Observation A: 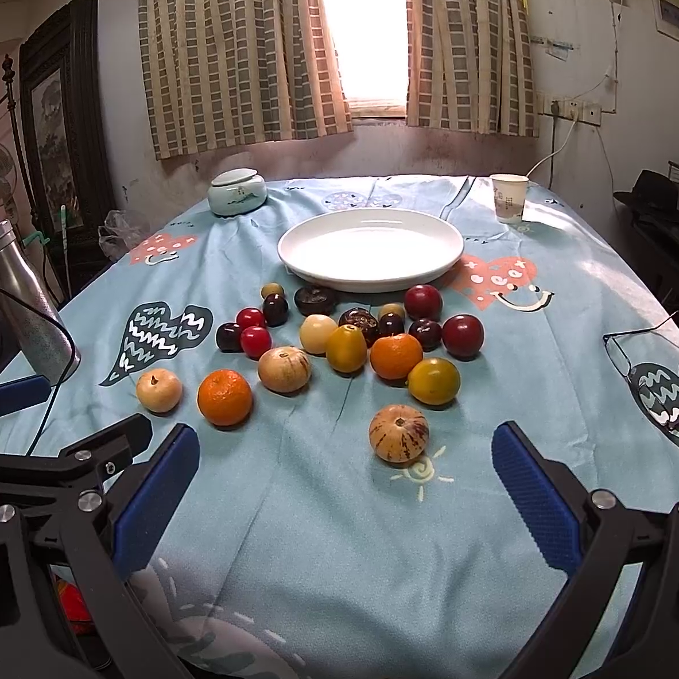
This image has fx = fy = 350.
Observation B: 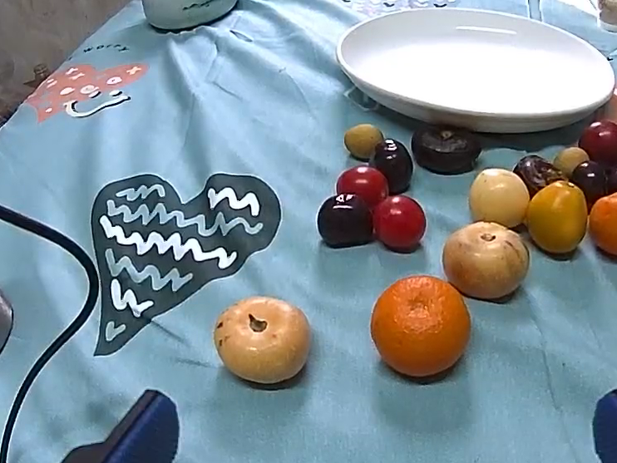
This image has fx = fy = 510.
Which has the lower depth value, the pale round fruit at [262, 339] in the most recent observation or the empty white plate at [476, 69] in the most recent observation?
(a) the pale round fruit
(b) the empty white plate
(a)

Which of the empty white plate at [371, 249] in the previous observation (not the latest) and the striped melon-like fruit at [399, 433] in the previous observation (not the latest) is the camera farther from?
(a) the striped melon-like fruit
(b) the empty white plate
(b)

